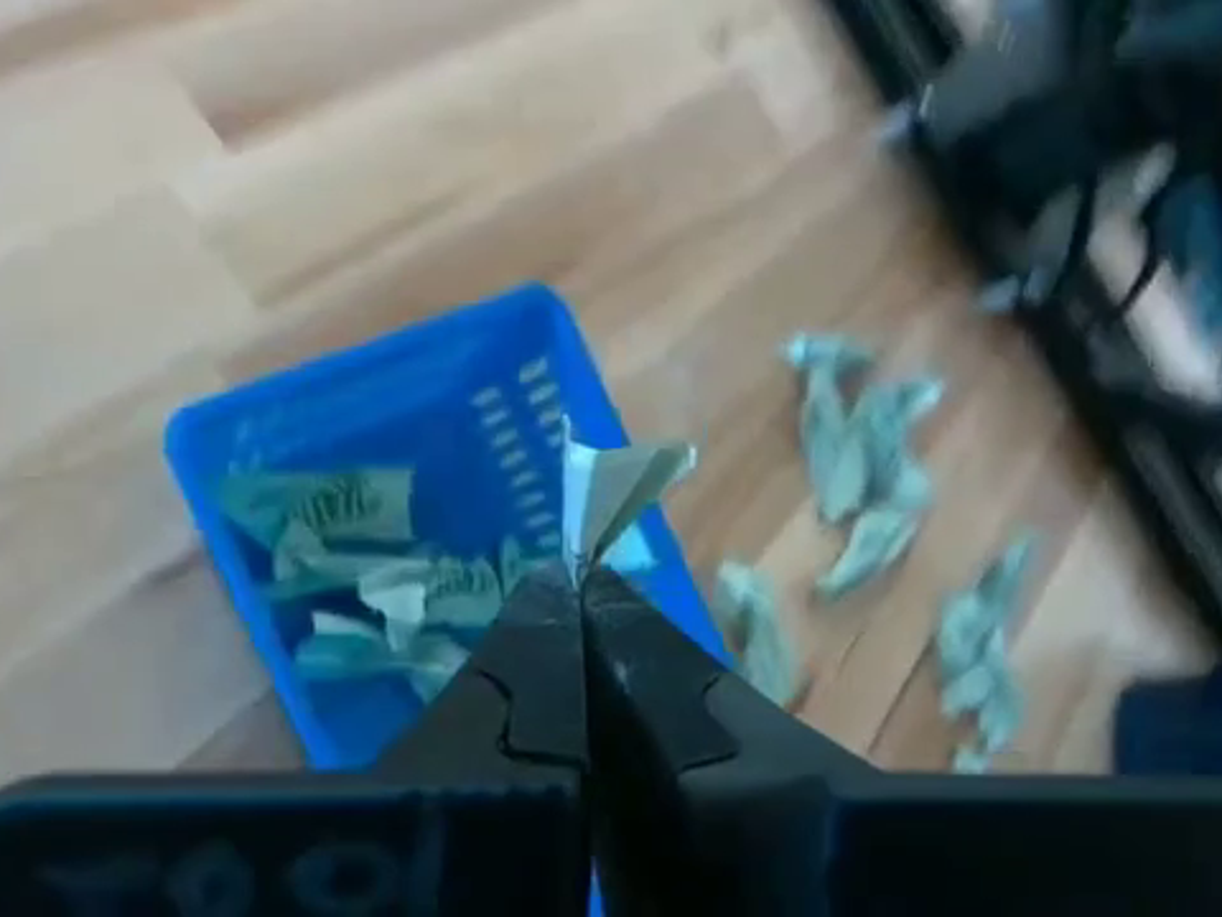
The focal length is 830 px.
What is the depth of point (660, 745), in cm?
6.5
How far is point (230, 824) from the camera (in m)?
0.036
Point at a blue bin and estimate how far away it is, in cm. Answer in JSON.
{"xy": [388, 403], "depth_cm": 23.7}
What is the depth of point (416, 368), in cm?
22.4
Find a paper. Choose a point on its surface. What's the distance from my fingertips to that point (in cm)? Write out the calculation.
Where the fingertips would meet: at (581, 610), depth: about 11.0 cm
Paper: at (823, 355), depth: about 36.4 cm
Forward = object depth - fingertip depth = 36.4 - 11.0 = 25.4 cm
Right of the fingertips: about 13.1 cm
Down from the fingertips: about -6.8 cm
Total distance = sqrt(forward^2 + right^2 + down^2) = sqrt(25.4^2 + 13.1^2 + (-6.8)^2) = 29.4 cm
